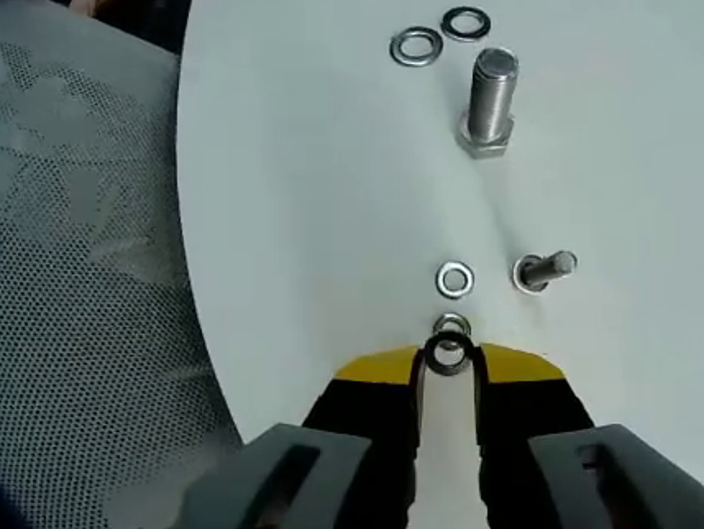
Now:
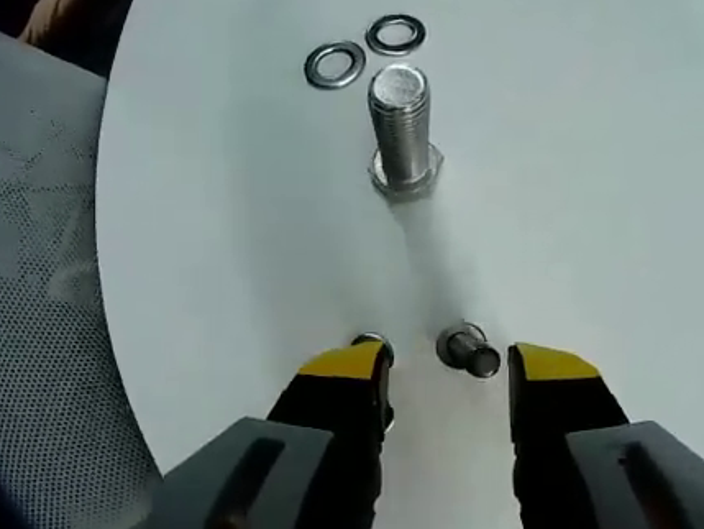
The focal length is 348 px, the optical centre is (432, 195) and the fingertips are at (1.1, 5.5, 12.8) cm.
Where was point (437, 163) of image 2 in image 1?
[509, 128]
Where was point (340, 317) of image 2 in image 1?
[427, 270]
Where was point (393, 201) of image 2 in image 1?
[475, 156]
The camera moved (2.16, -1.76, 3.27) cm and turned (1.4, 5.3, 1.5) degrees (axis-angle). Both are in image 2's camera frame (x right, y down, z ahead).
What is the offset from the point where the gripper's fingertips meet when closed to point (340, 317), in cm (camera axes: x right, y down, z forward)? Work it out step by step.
Same point in image 1: (427, 270)
Lens distortion: too large to triangulate
Depth ≈ 13.3 cm
Right of the camera ≈ -3.8 cm
Down from the camera ≈ 5.0 cm
Offset = (right, down, depth) - fingertips = (-3.8, 5.0, 13.3) - (1.1, 5.5, 12.8) = (-4.9, -0.5, 0.5) cm
Would the fingertips close on that exact spot? maybe
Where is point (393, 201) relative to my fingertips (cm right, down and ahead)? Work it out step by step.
Same point in image 1: (475, 156)
Lens distortion: small
With the camera's turn undone = (475, 156) rotated by (-1.4, -5.3, -1.5) degrees = (442, 164)
Disparity in x = 442 - 393 = 49 px
Pixels from centre = 442 - 432 = 10 px
Depth = (focal length × move right - pixels from centre × move ahead) / disparity = (348 × 2.16 - 10 × 3.27) / 49 = (751.68 - 32.7) / 49 = 718.98 / 49 = 14.7 cm
Right of the camera = (x - centre x) × depth / focal length = (393 - 432) × 14.7 / 348 = -1.6 cm
Down from the camera = (y - centre y) × depth / focal length = (201 - 195) × 14.7 / 348 = 0.3 cm
Offset = (right, down, depth) - fingertips = (-1.6, 0.3, 14.7) - (1.1, 5.5, 12.8) = (-2.7, -5.2, 1.9) cm
Would the fingertips close on that exact spot? no
